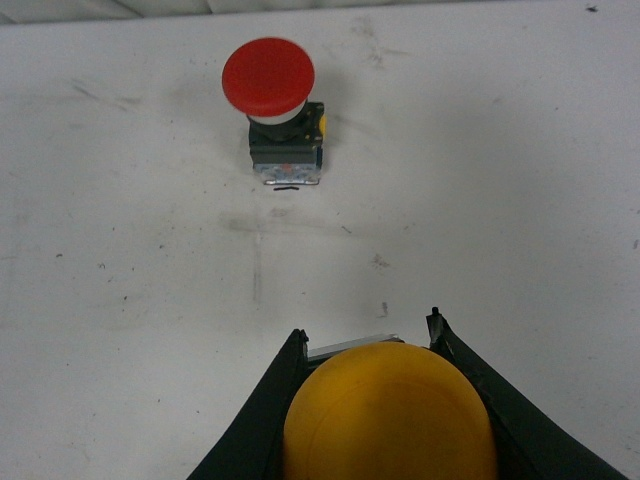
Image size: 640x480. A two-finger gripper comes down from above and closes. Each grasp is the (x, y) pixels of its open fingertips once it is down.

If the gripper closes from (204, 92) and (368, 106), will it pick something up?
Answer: Yes

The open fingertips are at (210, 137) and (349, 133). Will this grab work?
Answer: Yes

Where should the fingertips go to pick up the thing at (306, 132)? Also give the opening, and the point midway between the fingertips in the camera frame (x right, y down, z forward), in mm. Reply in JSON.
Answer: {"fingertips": [[217, 119], [343, 111]], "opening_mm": 61, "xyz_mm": [-19, -62, 190]}

